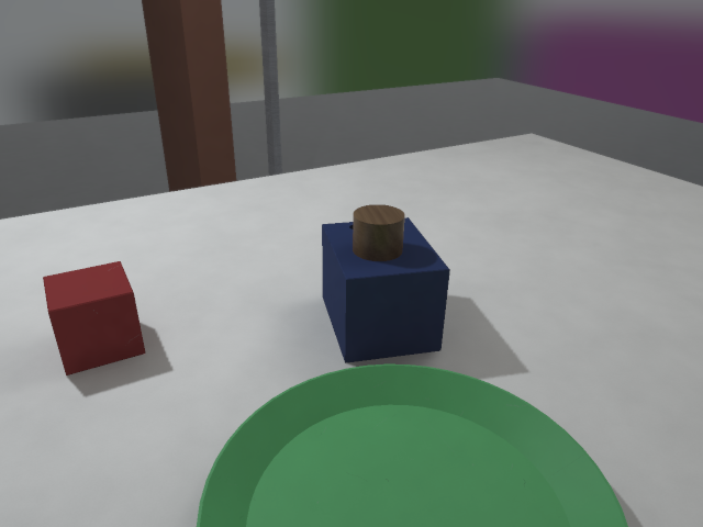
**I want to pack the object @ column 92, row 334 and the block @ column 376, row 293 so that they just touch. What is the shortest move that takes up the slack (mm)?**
122

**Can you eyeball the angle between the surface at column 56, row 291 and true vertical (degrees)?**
90

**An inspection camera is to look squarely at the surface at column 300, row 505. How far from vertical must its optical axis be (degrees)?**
0

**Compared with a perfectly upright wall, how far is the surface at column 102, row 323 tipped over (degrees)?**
0

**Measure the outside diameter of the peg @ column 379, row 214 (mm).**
32

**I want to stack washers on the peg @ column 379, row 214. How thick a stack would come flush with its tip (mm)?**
25

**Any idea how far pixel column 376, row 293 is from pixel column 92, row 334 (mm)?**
169

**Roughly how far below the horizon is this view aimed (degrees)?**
28

